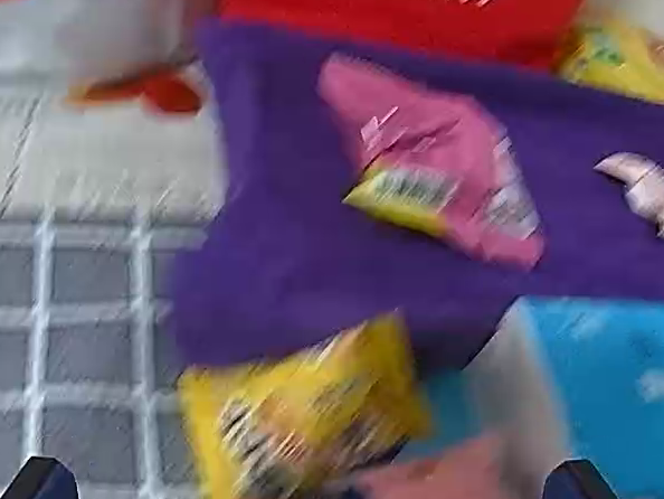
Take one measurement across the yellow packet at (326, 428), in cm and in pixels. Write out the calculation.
Real span ≈ 8.4 cm
Opposite edges: (193, 464), (422, 403)
Span in pixels = √((422 − 193)² + (464 − 403)²) = 237 px
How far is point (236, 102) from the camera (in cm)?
34.5
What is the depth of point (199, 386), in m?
0.26
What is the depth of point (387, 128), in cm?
31.1
